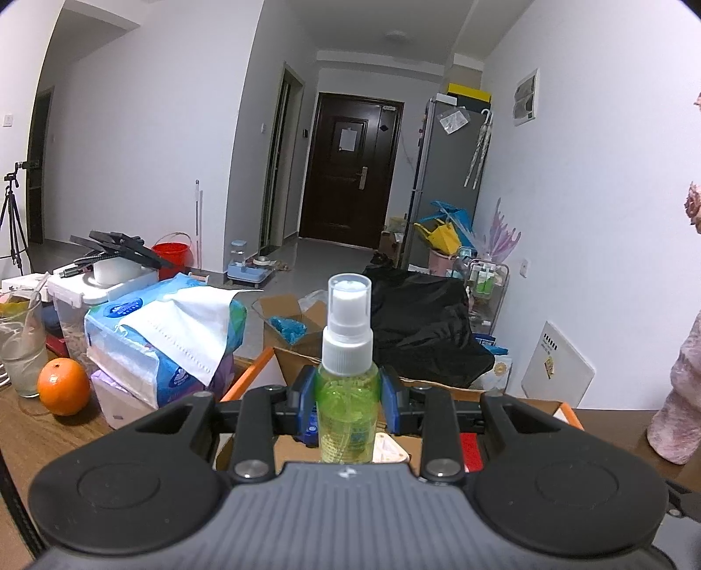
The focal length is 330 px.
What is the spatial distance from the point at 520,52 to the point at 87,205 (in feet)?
13.03

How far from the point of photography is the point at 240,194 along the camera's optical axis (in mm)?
2557

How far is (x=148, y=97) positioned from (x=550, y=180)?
3004 mm

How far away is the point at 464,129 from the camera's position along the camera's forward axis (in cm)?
237.2

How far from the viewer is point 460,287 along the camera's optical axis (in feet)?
4.31

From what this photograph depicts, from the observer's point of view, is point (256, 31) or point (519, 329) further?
point (256, 31)

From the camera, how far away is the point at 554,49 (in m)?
1.13

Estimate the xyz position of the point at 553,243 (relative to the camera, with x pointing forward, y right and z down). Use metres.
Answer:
(1.246, 0.909, -0.219)

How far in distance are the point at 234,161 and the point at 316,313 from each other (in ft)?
4.65

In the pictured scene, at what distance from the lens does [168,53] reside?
6.259 ft

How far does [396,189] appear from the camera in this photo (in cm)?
423.5

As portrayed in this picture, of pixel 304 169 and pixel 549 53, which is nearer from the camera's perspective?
pixel 549 53

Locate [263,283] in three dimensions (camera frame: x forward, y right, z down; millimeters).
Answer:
(2678, -719, -74)

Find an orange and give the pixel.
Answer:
(63, 386)

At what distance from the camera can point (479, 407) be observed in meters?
0.10

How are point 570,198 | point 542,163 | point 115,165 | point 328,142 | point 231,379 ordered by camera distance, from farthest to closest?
point 328,142, point 115,165, point 542,163, point 570,198, point 231,379

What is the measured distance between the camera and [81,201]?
238.9 cm

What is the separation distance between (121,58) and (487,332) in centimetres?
384.4

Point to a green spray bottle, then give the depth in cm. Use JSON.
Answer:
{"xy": [348, 394], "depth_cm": 12.9}
